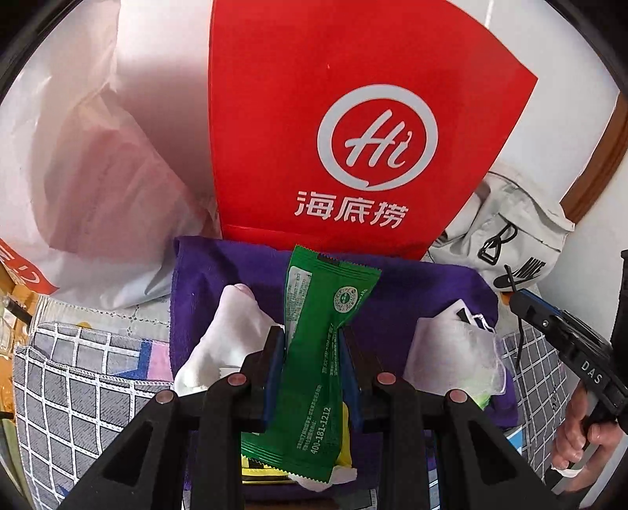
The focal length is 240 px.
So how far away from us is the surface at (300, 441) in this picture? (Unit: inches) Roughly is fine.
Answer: 4 in
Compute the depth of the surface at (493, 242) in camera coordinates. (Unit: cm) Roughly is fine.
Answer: 24 cm
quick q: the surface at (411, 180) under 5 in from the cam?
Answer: no
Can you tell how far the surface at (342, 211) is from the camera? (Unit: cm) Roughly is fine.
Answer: 19 cm
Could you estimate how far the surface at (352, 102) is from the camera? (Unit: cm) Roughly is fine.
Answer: 12 cm
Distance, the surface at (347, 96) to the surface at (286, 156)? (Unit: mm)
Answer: 58 mm
